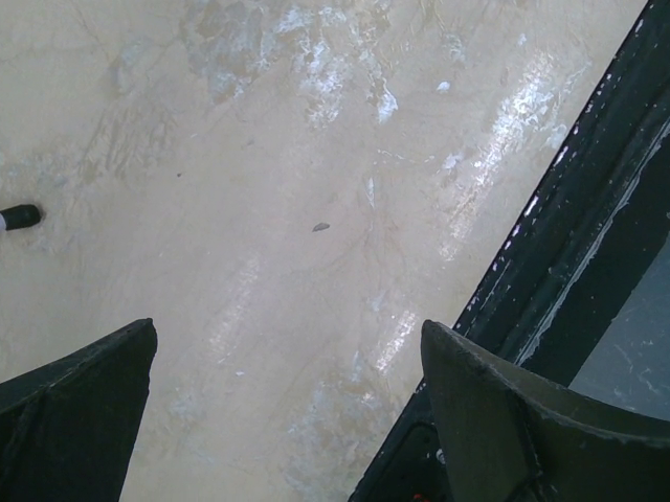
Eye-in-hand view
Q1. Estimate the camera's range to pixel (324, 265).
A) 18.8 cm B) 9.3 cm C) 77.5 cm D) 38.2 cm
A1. D

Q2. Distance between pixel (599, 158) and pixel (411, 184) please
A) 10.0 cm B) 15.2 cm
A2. B

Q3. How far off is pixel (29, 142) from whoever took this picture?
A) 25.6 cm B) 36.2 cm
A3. B

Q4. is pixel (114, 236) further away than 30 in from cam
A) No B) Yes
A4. A

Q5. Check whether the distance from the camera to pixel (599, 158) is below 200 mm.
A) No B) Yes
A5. A

